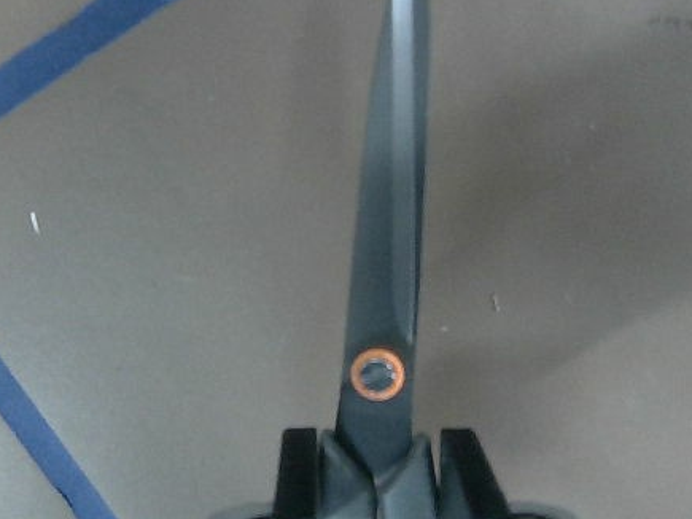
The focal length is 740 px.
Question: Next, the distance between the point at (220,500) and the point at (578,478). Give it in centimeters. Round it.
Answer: approx 10 cm

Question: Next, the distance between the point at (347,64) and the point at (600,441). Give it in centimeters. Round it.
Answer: approx 12 cm

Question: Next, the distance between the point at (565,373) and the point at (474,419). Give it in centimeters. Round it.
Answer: approx 3 cm

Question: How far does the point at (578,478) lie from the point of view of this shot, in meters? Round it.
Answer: 0.20 m.

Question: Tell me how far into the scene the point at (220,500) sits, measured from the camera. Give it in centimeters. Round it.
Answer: Close to 20 cm.

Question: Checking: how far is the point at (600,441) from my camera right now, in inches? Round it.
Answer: Looks like 8 in.

